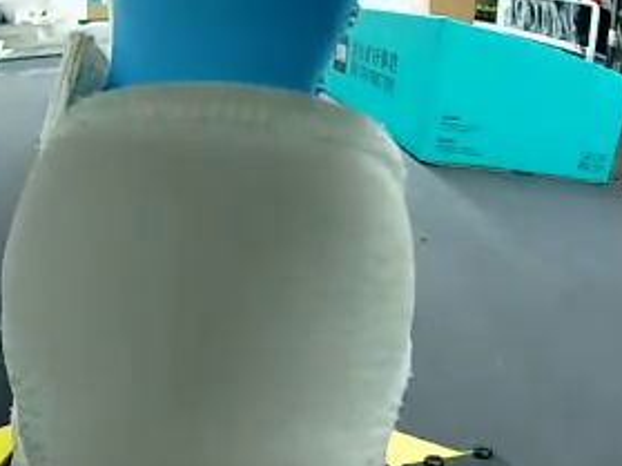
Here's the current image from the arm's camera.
**Pick the nearer of point (36, 210) and point (565, 306).**
Point (36, 210).

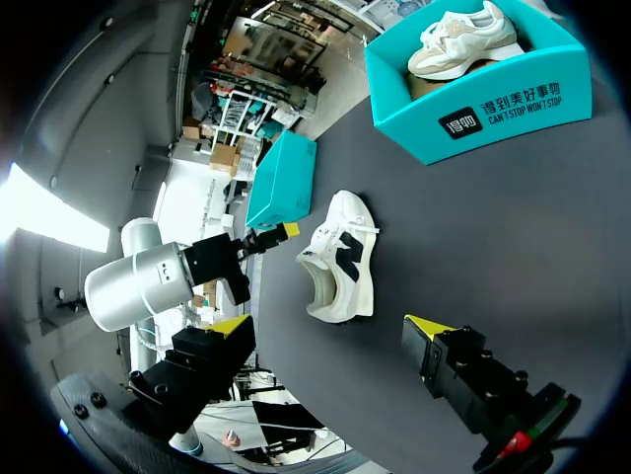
**Pick the nearer of point (175, 146) and point (192, 95).**
Point (192, 95).

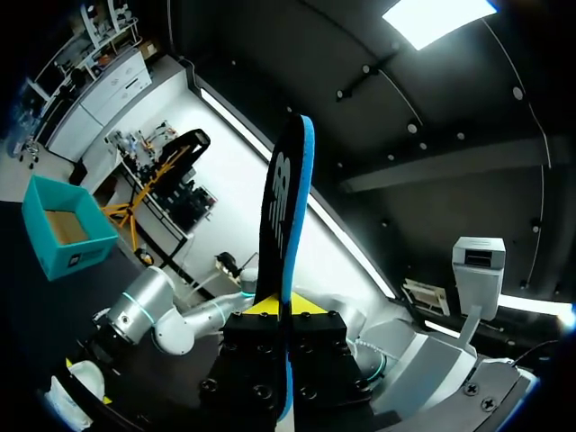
**Pick the nearer of point (401, 131) and point (157, 218).**
Point (401, 131).

